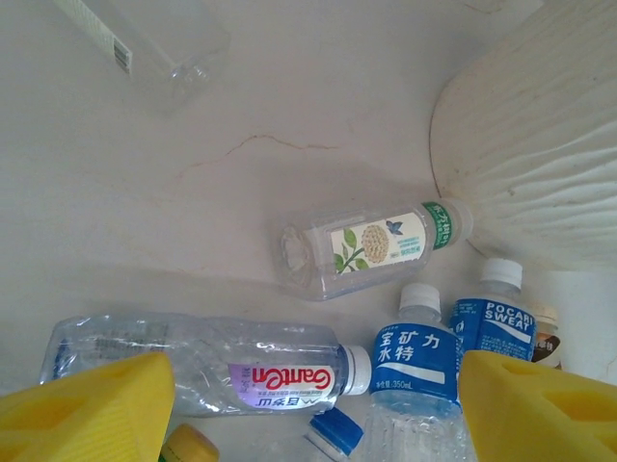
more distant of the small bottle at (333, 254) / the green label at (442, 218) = The green label.
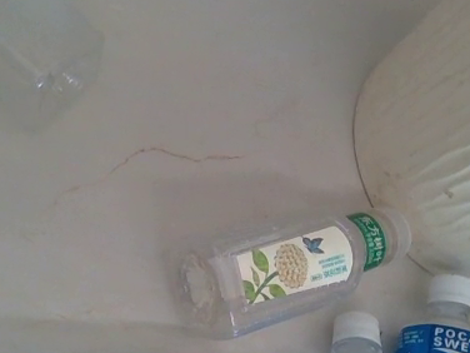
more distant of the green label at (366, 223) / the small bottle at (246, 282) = The green label.
